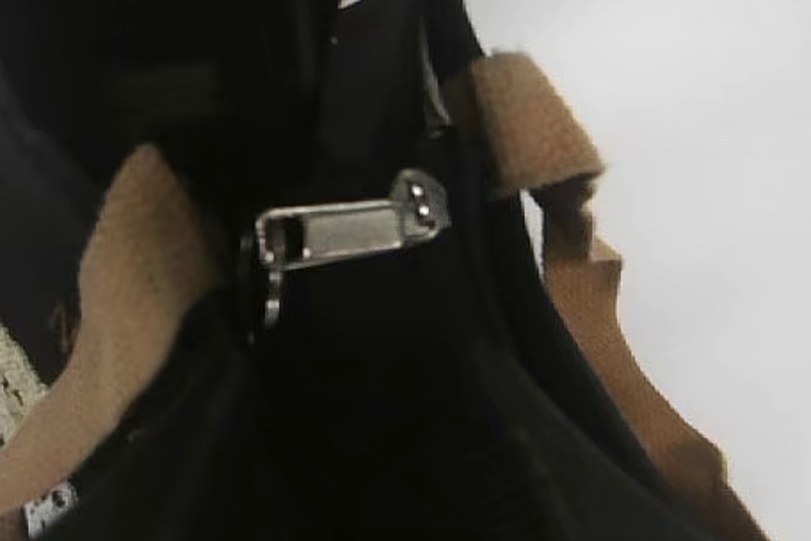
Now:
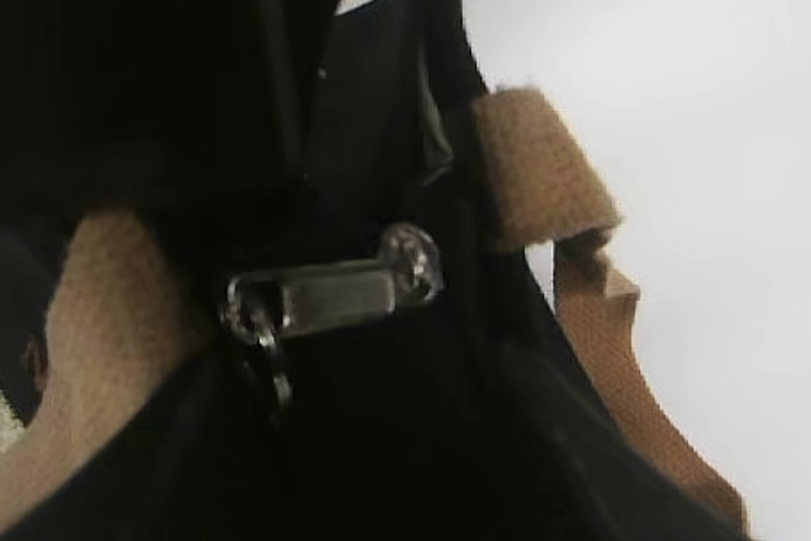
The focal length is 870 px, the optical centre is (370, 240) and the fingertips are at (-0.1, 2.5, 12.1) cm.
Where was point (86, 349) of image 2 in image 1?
[117, 292]
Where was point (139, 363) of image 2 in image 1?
[168, 295]
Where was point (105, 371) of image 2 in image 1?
[136, 309]
